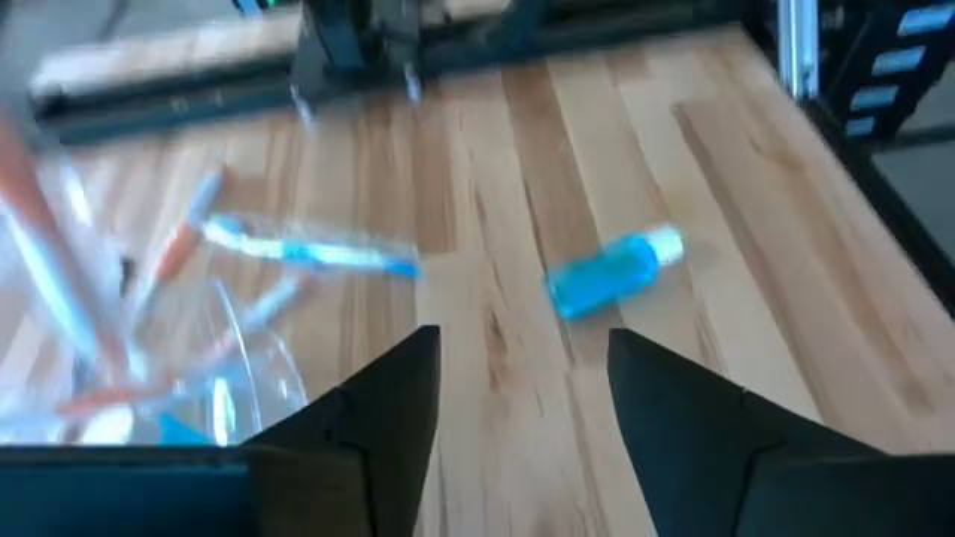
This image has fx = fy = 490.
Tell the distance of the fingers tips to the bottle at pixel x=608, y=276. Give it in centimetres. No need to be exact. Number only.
21
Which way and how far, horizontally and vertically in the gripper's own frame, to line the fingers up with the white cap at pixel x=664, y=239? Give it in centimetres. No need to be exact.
right: 11, down: 3
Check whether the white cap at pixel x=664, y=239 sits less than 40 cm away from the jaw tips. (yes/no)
yes
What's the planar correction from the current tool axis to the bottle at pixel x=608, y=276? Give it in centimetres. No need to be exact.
right: 7, down: 5
